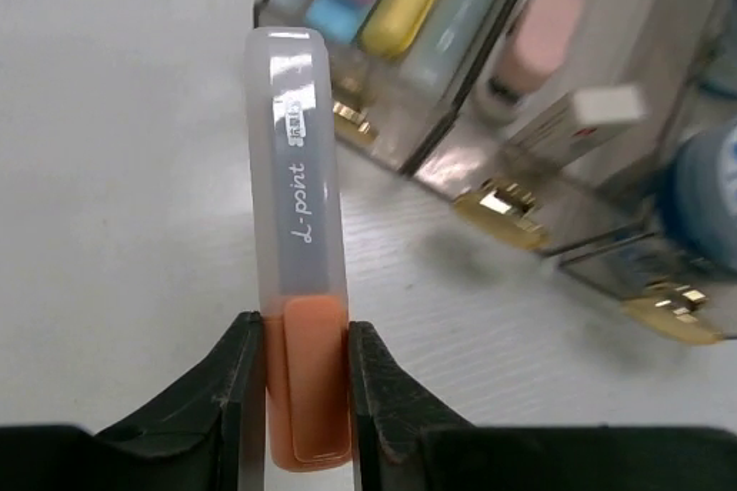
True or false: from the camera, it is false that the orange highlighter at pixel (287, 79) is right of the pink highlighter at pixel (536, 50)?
True.
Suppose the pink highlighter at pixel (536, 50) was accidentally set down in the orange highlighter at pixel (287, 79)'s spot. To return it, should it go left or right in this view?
Right.
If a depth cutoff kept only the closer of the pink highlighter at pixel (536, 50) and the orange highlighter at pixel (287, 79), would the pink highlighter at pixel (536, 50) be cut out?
Yes.
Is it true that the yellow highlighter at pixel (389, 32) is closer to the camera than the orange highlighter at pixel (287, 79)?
No.
